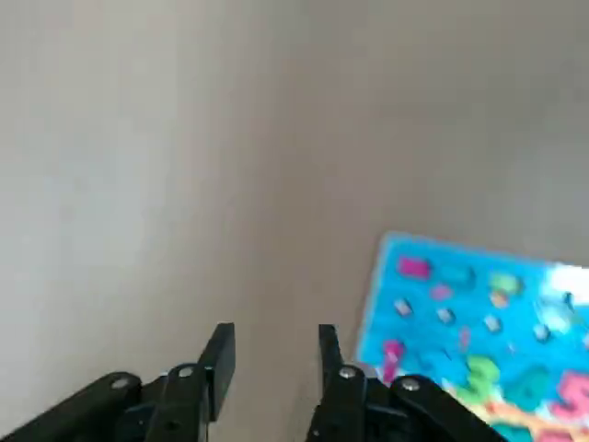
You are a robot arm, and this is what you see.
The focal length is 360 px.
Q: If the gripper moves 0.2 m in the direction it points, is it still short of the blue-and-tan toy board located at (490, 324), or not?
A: No.
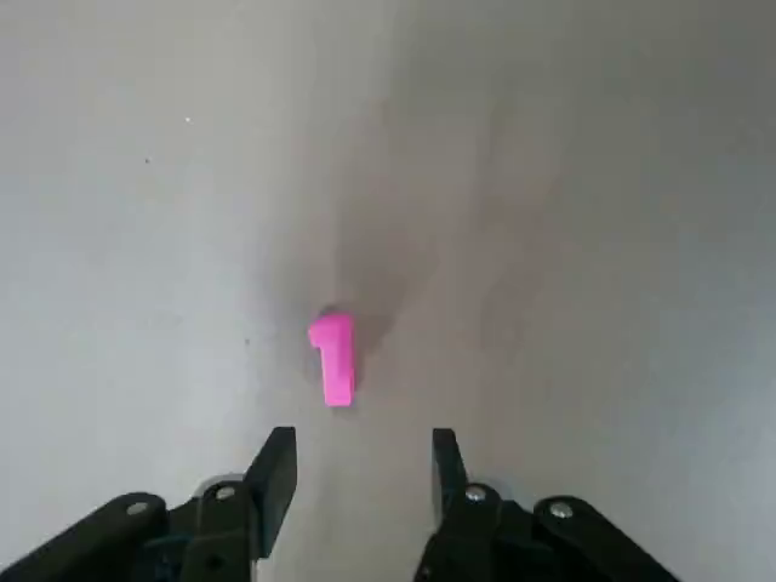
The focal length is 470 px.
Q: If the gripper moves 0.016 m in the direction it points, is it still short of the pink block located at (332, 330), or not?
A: Yes.
